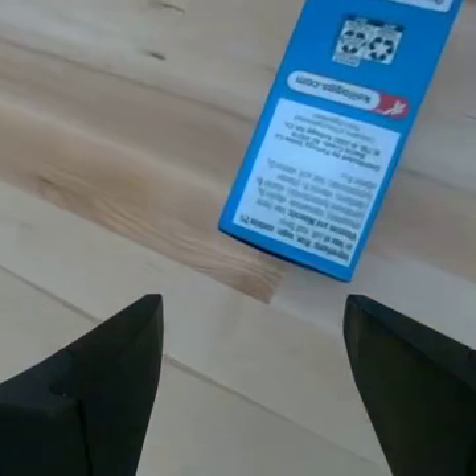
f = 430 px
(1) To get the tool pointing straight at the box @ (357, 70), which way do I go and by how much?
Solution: Shift it 31 mm right and 59 mm up.
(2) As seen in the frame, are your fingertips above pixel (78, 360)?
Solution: Yes.
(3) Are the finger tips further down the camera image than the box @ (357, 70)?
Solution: Yes.
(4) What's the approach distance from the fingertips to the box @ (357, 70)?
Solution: The box @ (357, 70) is 39 mm ahead.
